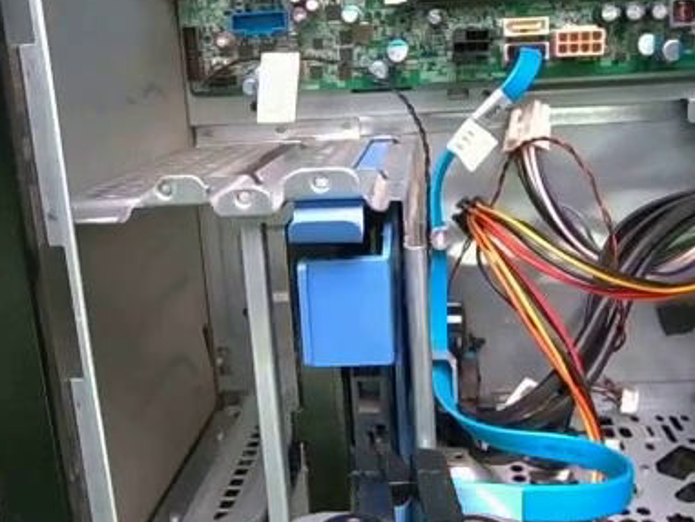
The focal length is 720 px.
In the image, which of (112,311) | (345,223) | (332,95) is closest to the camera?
(345,223)

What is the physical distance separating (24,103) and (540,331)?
0.18 metres

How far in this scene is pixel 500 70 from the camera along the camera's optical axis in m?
0.28

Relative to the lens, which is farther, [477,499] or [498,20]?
[498,20]

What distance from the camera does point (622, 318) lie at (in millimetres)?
257

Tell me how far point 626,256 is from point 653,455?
0.295 ft

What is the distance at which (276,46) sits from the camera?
0.948ft

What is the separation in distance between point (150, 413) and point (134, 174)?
0.279ft

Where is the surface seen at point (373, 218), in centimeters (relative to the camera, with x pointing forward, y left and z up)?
(17.7, -0.6, 1.1)

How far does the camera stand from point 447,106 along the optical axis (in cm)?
30.0

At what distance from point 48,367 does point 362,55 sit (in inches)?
7.02

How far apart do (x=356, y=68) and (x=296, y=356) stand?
15.0 cm

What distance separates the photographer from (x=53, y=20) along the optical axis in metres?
0.20

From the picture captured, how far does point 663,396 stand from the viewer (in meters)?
0.33

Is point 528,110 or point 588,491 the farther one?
point 528,110

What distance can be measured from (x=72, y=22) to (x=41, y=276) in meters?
0.09

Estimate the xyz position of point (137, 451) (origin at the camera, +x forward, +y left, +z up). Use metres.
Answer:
(0.245, 0.069, -0.063)

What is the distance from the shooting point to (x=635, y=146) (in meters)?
0.30

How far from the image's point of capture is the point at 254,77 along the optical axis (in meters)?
0.29

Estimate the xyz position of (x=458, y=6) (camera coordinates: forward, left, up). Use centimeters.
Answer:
(27.8, -4.4, 10.1)

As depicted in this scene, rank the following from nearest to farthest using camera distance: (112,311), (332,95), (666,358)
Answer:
(112,311) < (332,95) < (666,358)

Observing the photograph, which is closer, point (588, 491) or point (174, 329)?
point (588, 491)

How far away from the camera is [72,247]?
0.16 m
